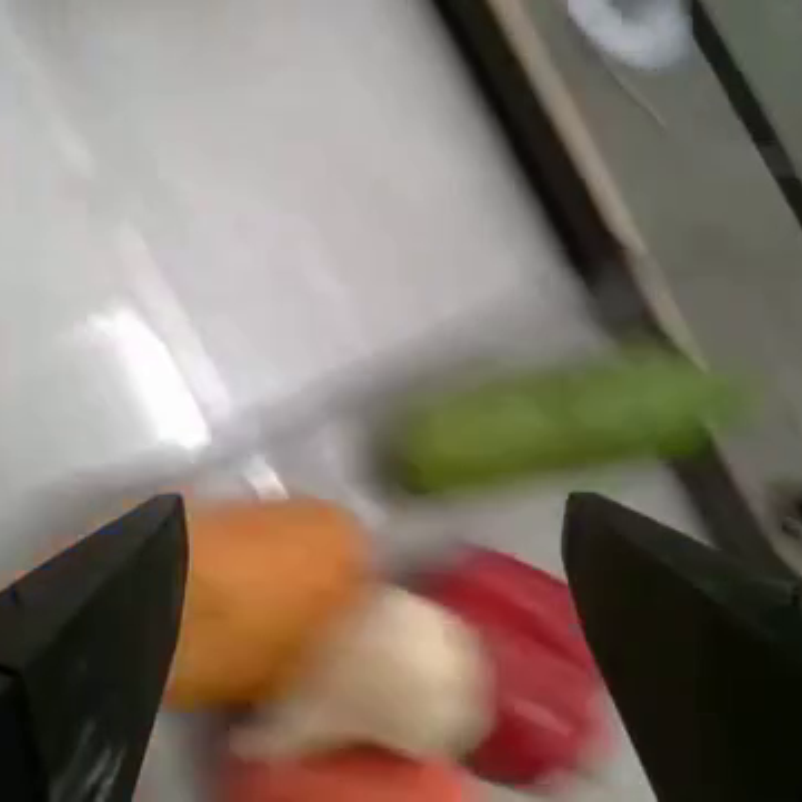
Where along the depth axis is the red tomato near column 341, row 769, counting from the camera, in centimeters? About 20 cm.
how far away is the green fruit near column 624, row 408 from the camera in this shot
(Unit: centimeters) About 26 cm.
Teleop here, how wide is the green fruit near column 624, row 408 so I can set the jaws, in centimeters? About 4 cm.
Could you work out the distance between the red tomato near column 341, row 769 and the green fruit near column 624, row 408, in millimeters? About 158 mm.
